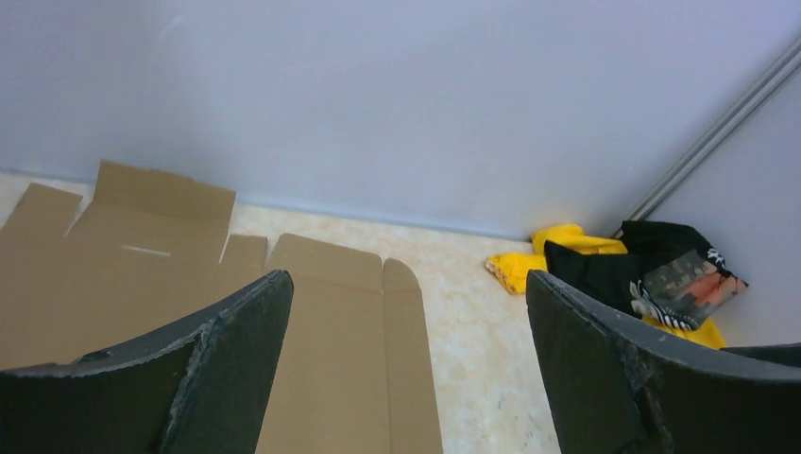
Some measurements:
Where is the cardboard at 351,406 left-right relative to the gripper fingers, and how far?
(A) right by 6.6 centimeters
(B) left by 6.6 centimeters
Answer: (B)
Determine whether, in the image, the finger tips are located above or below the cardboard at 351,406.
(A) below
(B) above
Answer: (B)
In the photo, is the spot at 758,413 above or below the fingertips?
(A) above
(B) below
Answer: (B)
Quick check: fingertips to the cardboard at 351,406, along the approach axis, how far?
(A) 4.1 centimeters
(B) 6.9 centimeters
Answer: (B)
